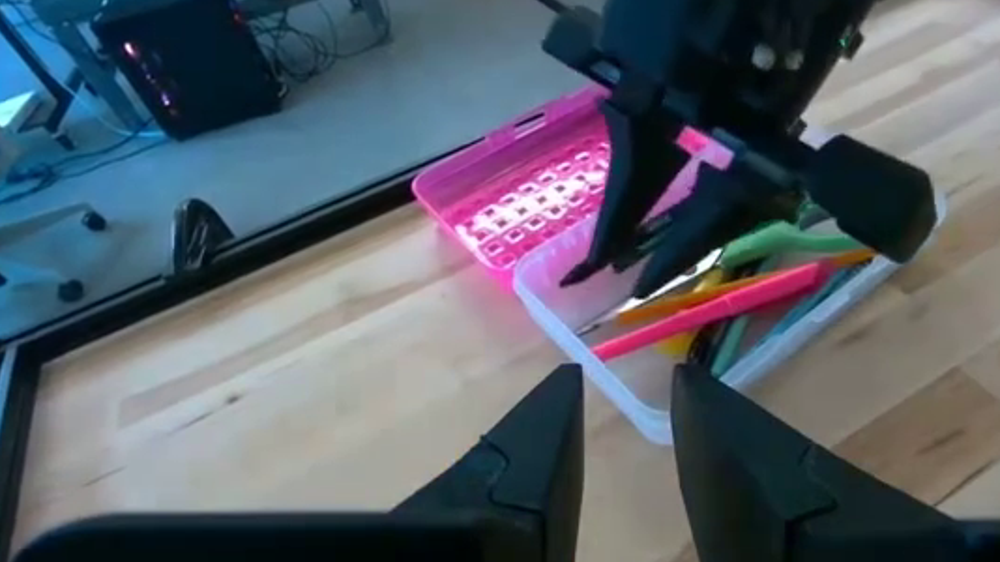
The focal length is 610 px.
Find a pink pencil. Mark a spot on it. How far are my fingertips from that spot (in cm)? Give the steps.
Where the fingertips would meet: at (635, 398), depth ~ 11.0 cm
Pink pencil: at (789, 283), depth ~ 31.8 cm
Forward = object depth - fingertip depth = 31.8 - 11.0 = 20.8 cm
Right of the fingertips ~ 10.0 cm
Down from the fingertips ~ -2.4 cm
Distance = sqrt(forward**2 + right**2 + down**2) = sqrt(20.8**2 + 10.0**2 + (-2.4)**2) = 23.2 cm
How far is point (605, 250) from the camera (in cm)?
29.5
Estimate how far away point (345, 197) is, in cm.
45.0
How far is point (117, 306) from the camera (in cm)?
40.5
